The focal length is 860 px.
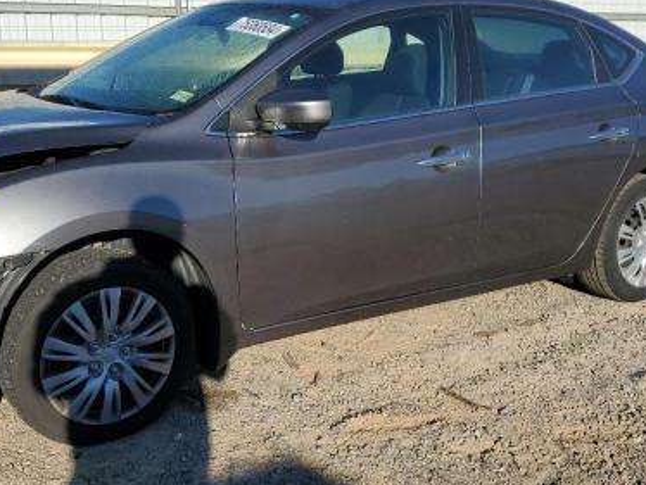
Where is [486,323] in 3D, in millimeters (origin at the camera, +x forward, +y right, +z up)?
(4607, 845, -418)

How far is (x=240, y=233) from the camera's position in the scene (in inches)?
131

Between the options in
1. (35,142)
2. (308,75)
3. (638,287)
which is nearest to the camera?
(35,142)

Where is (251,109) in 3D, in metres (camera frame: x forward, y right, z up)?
(3.43, -0.29, 0.54)

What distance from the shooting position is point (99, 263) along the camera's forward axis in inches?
121

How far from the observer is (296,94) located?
340 centimetres

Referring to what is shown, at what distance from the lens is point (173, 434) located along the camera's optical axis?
3343 mm

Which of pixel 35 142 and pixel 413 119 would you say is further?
pixel 413 119

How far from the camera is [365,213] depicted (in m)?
3.62

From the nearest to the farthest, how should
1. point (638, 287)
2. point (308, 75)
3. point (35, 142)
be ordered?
1. point (35, 142)
2. point (308, 75)
3. point (638, 287)

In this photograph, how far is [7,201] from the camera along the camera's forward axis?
289 cm

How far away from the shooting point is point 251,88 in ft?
11.3

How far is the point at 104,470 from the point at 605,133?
2947mm

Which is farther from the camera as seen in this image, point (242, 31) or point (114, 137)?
point (242, 31)

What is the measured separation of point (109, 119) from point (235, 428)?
4.32 feet

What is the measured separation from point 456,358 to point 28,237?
6.98ft

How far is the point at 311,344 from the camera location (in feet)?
14.0

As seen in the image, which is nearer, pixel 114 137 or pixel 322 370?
pixel 114 137

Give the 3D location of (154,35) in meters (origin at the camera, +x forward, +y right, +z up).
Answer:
(4.36, -0.87, 1.07)

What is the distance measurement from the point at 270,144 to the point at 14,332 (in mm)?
1210

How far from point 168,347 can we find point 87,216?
0.61 m

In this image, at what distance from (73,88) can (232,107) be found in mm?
1073

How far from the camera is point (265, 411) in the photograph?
3.54m
